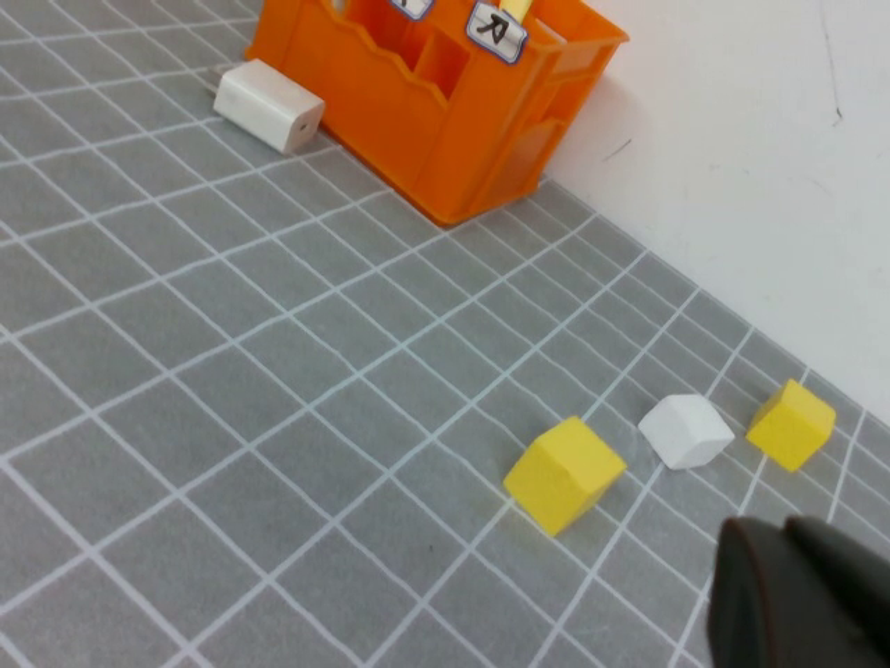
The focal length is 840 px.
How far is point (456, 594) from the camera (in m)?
0.34
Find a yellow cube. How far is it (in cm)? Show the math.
Position in the image: (566, 469)
Edges: (526, 510), (598, 438)
Size in the image = sqrt((598 - 526)**2 + (510 - 438)**2) = 102 px
Physical size ~ 4.8 cm
Depth = focal length * physical size / size in the image = 840 * 4.8 / 102 = 39.5 cm
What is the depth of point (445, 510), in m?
0.38
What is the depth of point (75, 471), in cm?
31.2
